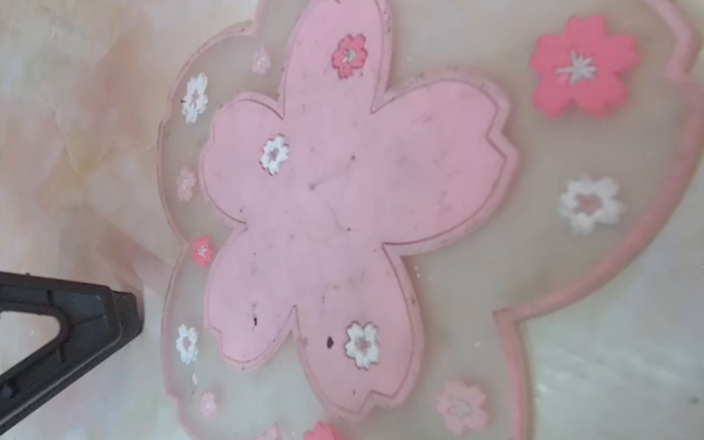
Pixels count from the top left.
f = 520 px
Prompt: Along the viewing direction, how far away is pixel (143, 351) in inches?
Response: 7

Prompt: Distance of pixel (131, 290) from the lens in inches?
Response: 7

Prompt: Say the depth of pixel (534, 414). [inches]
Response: 4

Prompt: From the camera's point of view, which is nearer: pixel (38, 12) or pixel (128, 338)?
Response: pixel (128, 338)

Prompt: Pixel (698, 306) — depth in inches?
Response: 3

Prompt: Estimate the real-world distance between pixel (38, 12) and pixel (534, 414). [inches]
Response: 12

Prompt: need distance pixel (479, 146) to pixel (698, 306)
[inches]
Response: 2

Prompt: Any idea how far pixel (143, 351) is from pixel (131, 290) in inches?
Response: 1

